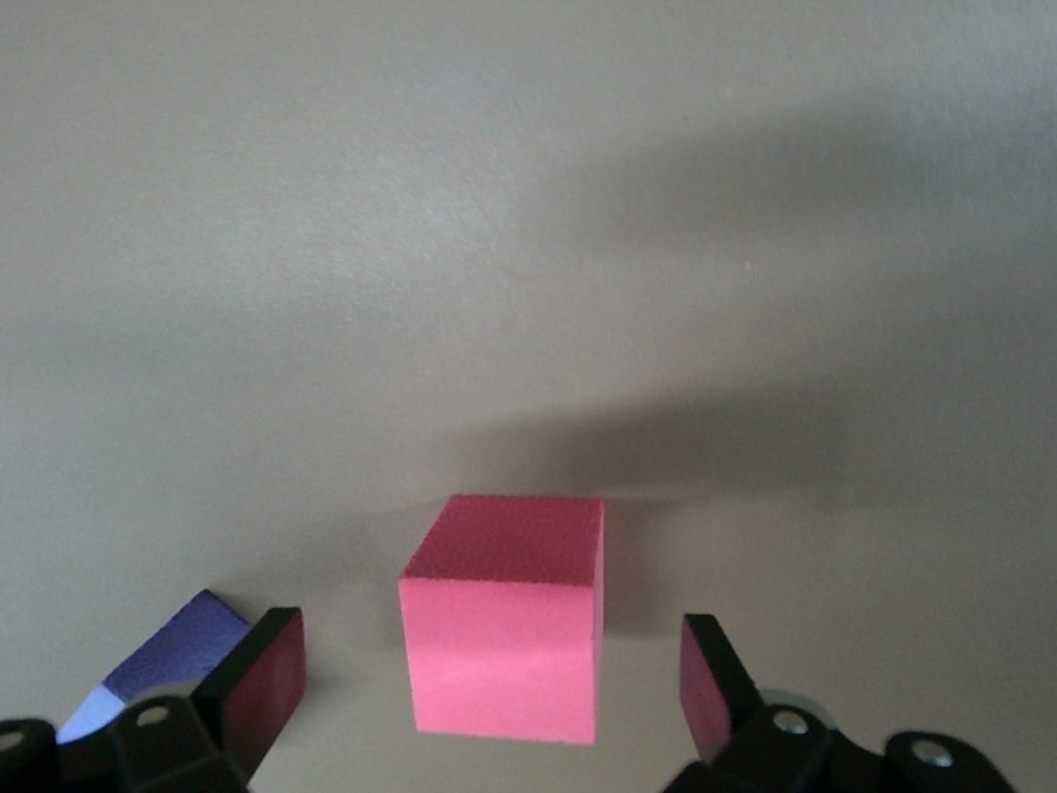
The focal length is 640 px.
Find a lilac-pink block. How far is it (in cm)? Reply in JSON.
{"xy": [501, 585], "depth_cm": 19.1}
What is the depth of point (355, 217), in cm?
22.4
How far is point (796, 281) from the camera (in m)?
0.209
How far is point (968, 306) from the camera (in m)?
0.204
